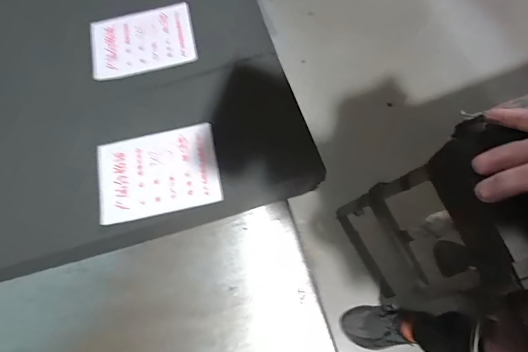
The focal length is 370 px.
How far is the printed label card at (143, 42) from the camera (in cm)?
39.4
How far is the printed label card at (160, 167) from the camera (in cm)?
33.5
